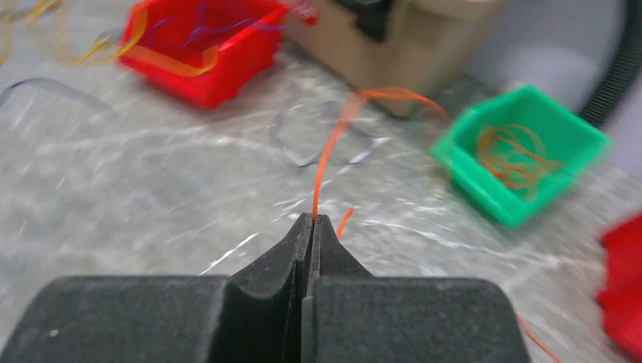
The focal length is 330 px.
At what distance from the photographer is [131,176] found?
307mm

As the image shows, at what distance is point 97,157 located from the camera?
31.3 cm

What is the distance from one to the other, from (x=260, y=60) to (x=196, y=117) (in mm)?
115

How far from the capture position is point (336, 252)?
0.10 meters

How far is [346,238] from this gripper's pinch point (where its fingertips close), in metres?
0.17

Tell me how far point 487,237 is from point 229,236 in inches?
10.59

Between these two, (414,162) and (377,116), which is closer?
(414,162)

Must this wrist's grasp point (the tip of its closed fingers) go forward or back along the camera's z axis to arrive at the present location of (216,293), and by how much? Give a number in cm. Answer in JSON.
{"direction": "back", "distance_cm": 11.7}

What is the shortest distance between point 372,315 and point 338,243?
0.246 feet

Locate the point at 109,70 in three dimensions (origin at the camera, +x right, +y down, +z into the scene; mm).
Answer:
(-263, -132, 393)

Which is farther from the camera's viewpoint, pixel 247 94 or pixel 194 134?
pixel 247 94

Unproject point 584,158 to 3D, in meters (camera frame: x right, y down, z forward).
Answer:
(0.281, -0.024, 0.355)

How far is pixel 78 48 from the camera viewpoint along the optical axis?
0.41 metres

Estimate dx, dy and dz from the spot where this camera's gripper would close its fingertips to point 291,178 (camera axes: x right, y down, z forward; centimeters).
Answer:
(-3.1, -2.1, 19.9)

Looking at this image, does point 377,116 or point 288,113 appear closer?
point 288,113

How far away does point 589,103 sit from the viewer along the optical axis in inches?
18.21

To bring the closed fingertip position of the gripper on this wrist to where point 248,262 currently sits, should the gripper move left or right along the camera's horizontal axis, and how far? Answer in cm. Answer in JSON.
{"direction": "left", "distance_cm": 6.1}

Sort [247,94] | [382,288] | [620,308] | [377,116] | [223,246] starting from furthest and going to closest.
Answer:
1. [377,116]
2. [247,94]
3. [620,308]
4. [223,246]
5. [382,288]

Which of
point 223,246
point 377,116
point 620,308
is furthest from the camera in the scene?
point 377,116

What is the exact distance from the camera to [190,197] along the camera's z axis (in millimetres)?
307

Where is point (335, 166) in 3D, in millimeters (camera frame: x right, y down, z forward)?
(9, -15, 373)

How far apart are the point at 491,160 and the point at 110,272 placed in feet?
1.43

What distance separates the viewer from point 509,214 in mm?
333

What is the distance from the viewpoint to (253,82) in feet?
1.44

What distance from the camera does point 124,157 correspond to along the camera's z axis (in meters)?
0.32

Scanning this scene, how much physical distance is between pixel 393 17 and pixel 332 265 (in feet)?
1.10

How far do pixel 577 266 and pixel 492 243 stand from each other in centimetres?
10.0
